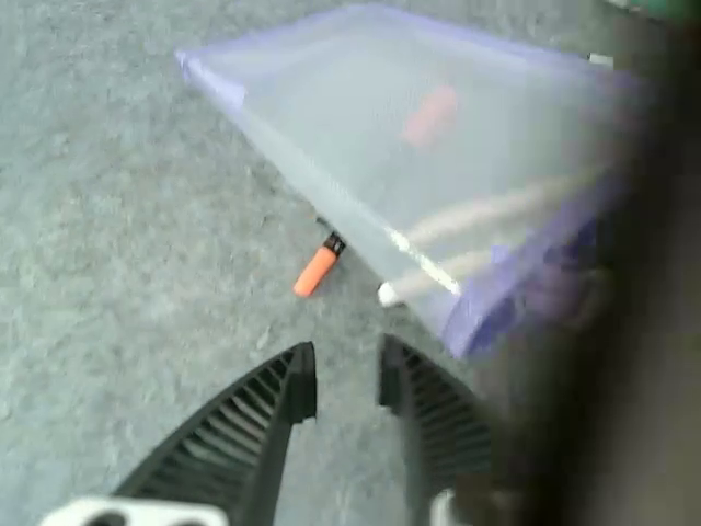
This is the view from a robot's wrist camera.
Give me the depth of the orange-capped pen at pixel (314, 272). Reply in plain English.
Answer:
Relative to the camera, the orange-capped pen at pixel (314, 272) sits at a depth of 204 mm.
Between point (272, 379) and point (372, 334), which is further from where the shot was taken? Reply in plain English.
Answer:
In this photo, of point (372, 334) and point (272, 379), the more distant one is point (372, 334).
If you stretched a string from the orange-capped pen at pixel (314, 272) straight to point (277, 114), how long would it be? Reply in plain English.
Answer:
The distance separating the orange-capped pen at pixel (314, 272) and point (277, 114) is roughly 70 mm.
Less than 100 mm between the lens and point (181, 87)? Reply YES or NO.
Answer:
NO.
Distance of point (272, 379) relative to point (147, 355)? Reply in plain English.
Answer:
The vector from point (147, 355) to point (272, 379) has a length of 120 mm.
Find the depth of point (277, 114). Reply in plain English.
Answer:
The camera sees point (277, 114) at a depth of 212 mm.
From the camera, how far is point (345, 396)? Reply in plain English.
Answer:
Point (345, 396) appears at a camera distance of 212 mm.
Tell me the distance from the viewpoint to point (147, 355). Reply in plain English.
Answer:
Relative to the camera, point (147, 355) sits at a depth of 213 mm.
